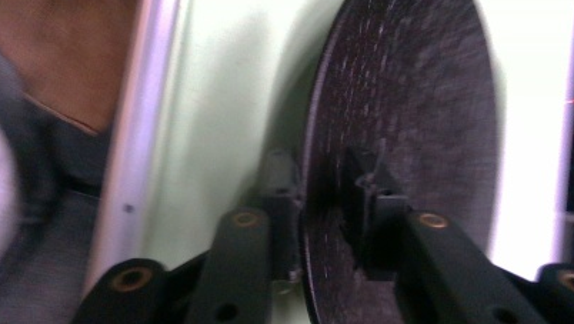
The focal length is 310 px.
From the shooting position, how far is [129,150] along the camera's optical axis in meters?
0.10

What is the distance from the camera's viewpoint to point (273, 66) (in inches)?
5.13

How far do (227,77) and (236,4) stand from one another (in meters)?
0.03

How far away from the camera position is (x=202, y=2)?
0.372 ft

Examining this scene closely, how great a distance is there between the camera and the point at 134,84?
10.3 cm

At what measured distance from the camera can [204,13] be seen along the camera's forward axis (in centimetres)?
11.4

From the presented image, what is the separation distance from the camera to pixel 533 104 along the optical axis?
328mm

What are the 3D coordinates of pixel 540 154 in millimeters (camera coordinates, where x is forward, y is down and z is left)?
(354, -8, -293)

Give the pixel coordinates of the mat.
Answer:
(407, 116)

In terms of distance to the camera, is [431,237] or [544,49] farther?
[544,49]

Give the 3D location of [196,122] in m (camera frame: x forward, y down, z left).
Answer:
(0.116, -0.015, 0.034)

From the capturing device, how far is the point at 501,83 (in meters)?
0.27

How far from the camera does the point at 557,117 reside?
1.252 ft

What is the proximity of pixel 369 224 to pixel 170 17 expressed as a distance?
9.5 cm

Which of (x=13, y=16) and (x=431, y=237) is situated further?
(x=13, y=16)

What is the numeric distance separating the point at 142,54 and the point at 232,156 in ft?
0.16

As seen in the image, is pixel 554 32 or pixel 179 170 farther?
pixel 554 32

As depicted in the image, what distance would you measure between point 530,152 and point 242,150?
352 mm
